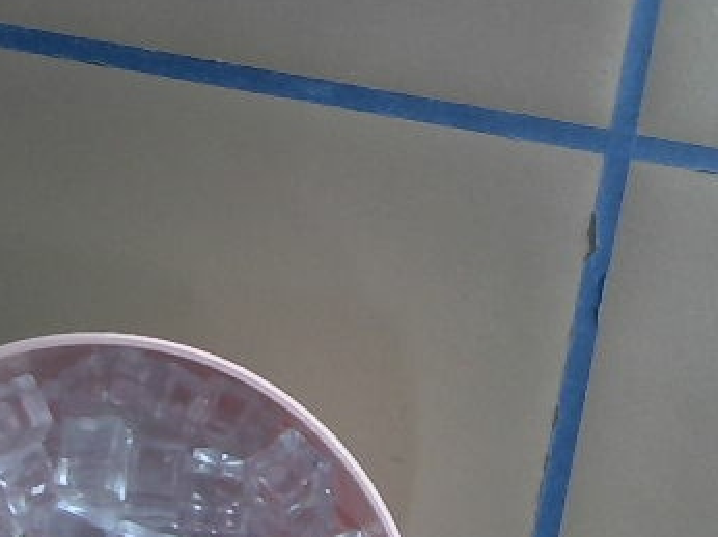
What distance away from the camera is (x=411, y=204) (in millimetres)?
387

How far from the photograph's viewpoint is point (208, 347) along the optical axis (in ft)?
1.275

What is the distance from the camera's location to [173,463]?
13.17 inches

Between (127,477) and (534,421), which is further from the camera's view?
(534,421)

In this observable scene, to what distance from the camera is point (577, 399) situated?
0.393 m

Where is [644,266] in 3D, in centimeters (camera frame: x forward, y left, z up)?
(39.1, -11.3, 0.1)

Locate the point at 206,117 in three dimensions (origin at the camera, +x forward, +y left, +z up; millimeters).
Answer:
(383, 62, 61)

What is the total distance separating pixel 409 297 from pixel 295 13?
12.4 centimetres

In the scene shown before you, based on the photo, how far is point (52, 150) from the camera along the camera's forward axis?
1.256 ft

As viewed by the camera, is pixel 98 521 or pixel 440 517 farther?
pixel 440 517

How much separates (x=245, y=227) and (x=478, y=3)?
130 mm

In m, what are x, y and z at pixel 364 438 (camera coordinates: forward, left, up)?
(0.392, -0.002, -0.068)

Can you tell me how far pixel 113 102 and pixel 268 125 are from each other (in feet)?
0.211

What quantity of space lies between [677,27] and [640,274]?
0.099m

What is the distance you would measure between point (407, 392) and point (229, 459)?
0.280 feet

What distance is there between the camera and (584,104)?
38.6cm

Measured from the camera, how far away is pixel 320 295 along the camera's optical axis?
1.274 ft

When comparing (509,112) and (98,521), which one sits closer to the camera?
(98,521)

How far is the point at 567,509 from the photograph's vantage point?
1.298ft

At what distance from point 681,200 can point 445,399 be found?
4.83 inches

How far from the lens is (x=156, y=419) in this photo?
33.2cm
